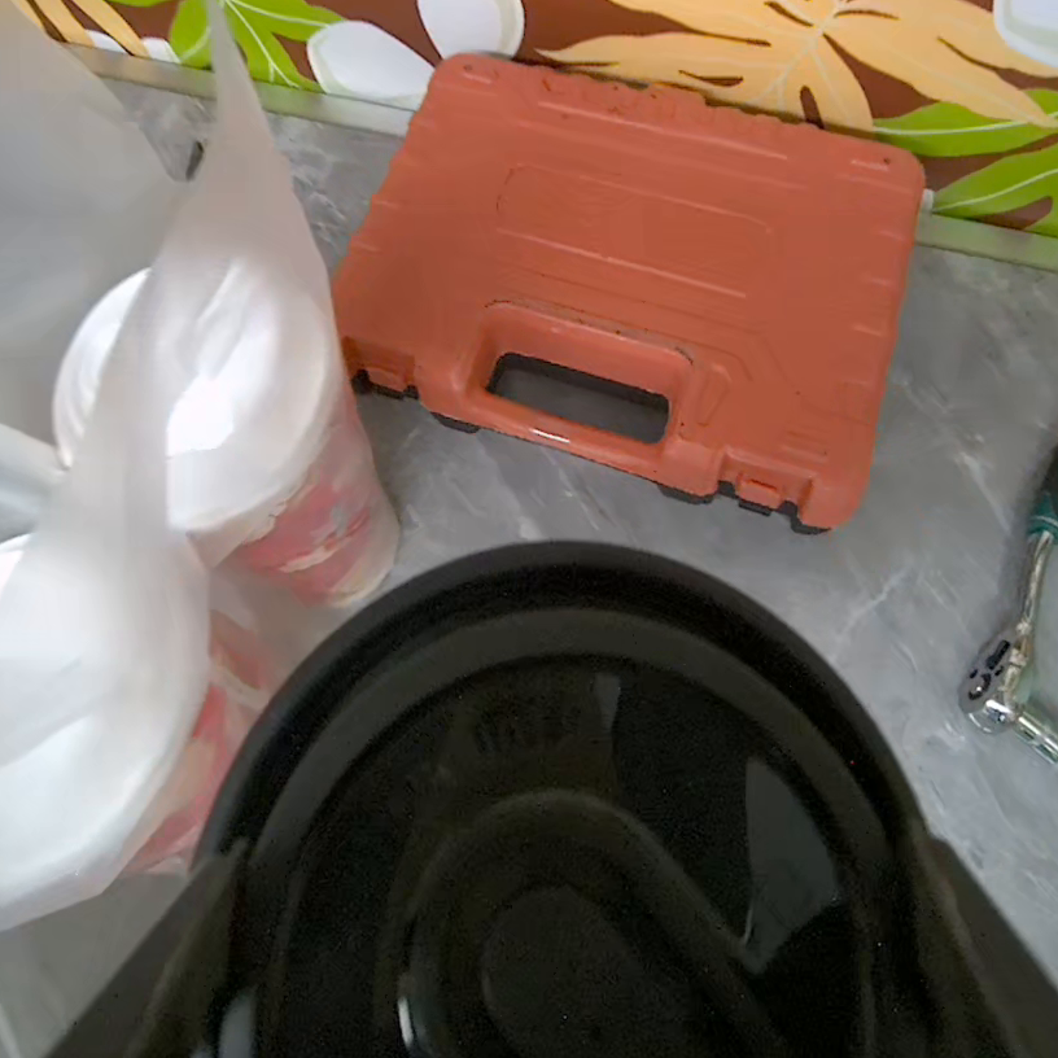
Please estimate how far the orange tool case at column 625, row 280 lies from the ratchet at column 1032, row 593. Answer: Around 222 millimeters.
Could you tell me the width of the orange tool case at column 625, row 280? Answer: Around 260 millimeters.
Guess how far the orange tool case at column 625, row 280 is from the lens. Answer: Around 416 millimeters.
